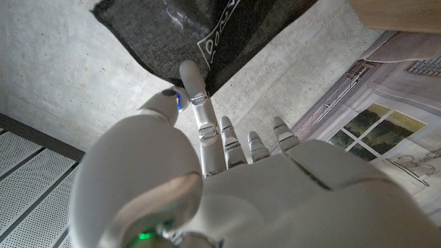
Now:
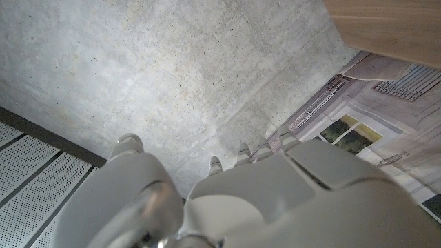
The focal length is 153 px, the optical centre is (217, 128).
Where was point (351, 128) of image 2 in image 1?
[382, 118]
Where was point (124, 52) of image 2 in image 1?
[130, 59]
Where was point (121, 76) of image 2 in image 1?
[129, 84]
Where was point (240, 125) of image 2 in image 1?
[252, 125]
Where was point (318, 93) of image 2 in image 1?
[337, 83]
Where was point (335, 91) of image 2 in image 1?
[357, 79]
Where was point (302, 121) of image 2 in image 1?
[320, 116]
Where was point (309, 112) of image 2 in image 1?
[328, 105]
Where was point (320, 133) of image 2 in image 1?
[344, 126]
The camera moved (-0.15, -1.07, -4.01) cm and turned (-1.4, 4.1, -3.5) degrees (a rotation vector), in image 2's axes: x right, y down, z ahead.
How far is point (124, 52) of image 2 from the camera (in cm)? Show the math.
In image 1: (130, 59)
Lens distortion: small, but non-square pixels can throw off triangulation
Depth ≈ 77.6 cm
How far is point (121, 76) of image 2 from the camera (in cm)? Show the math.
In image 1: (129, 84)
Lens distortion: small
Without the rotation = (129, 84) rotated by (1.4, -4.1, 3.5) degrees = (116, 72)
Parallax in x = 116 - 121 = -5 px, too small to triangulate
Depth ≈ 83.7 cm
